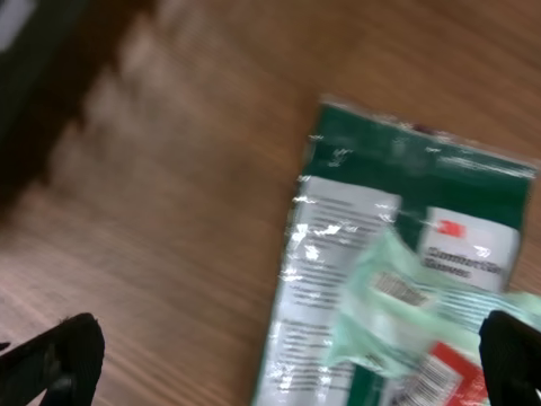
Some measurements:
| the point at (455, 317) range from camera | 0.20 m. |
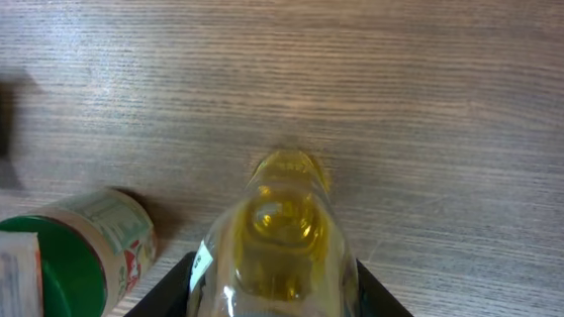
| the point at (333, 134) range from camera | 0.19 m. |
